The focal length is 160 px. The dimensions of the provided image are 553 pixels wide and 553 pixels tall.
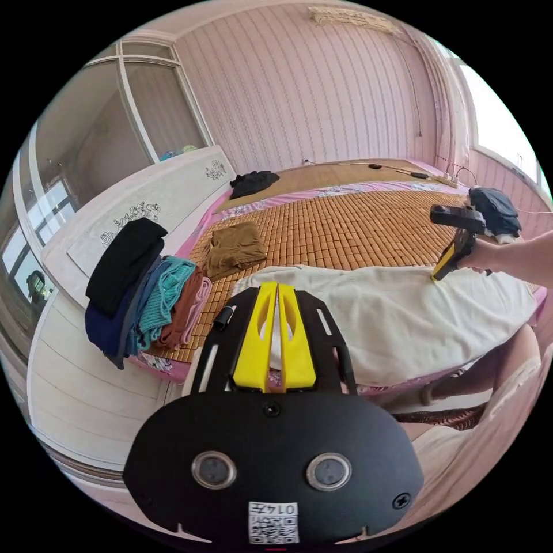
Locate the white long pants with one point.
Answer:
[403,317]

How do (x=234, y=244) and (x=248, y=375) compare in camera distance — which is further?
(x=234, y=244)

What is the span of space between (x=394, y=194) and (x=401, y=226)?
1.090ft

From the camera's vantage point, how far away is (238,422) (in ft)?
0.134

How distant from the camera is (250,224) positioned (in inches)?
26.58

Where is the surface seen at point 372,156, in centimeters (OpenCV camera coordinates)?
(101.9, -134.6, 125.4)

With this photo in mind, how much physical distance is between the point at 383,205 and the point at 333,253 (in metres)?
0.420

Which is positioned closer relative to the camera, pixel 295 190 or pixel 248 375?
pixel 248 375

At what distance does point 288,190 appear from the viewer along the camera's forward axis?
0.983 metres

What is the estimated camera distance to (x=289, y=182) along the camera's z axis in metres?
1.100

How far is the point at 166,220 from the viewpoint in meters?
0.752

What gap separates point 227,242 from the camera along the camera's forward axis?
24.91 inches

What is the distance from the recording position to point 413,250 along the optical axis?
0.392 meters

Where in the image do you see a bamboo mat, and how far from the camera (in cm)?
(345, 230), 52.6 cm

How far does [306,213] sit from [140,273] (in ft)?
2.146

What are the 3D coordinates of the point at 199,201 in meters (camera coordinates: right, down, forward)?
(-0.575, -0.592, 1.025)

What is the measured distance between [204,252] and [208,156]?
45.18 inches

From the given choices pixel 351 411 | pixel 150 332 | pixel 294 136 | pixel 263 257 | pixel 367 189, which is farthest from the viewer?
pixel 294 136

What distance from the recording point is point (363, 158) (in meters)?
1.292
